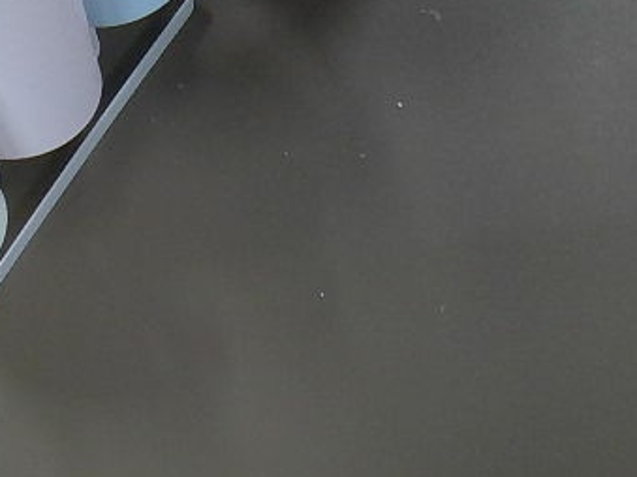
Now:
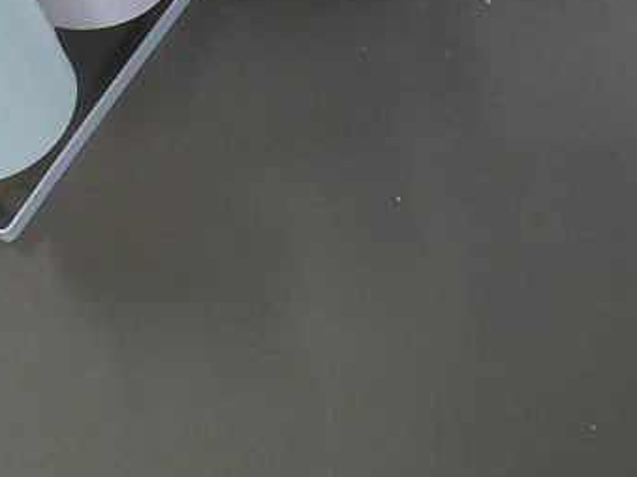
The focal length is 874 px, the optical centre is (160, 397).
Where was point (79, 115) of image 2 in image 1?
[15, 229]
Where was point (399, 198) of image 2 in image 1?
[323, 294]
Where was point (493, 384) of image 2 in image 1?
[418, 469]
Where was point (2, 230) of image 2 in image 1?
out of view
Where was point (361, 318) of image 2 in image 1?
[292, 410]
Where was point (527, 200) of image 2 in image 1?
[443, 292]
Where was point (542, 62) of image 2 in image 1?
[452, 161]
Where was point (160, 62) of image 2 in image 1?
[93, 170]
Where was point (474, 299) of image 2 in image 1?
[397, 388]
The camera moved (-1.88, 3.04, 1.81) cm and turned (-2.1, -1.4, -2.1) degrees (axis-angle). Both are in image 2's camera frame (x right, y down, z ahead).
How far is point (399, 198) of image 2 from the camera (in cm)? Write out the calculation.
In image 1: (323, 294)
Lens distortion: small
Corrected for the turn = (323, 294) rotated by (2.1, 1.4, 2.1) degrees = (350, 267)
Shift in y = 267 - 198 = 69 px
Pixels from centre = 267 - 397 = -130 px
Depth = (focal length * move down - pixels from centre * move ahead) / shift = (874 * 3.04 - (-130) * 1.81) / 69 = (2656.96 - (-235.3)) / 69 = 2892.26 / 69 = 41.9 cm
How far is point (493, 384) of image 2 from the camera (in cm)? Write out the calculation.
In image 1: (418, 469)
Lens distortion: small
Corrected for the turn = (418, 469) rotated by (2.1, 1.4, 2.1) degrees = (438, 447)
Shift in y = 447 - 384 = 63 px
Pixels from centre = 447 - 397 = 50 px
Depth = (focal length * move down - pixels from centre * move ahead) / shift = (874 * 3.04 - 50 * 1.81) / 63 = (2656.96 - 90.5) / 63 = 2566.46 / 63 = 40.7 cm
